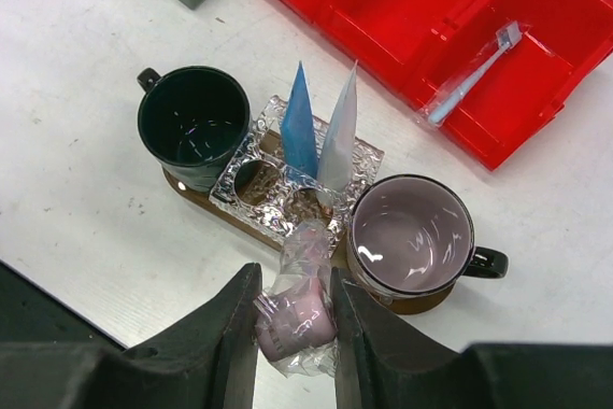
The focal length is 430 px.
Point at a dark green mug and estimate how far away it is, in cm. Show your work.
Pixel: (194, 111)
Edges: (194, 66), (194, 189)
Size in pixels = 189 - 66 = 123 px
Real size: about 10.1 cm
Depth = focal length * real size / size in pixels = 430 * 10.1 / 123 = 35.3 cm
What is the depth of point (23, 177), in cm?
44.4
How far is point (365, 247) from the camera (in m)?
0.386
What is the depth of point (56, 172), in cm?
44.4
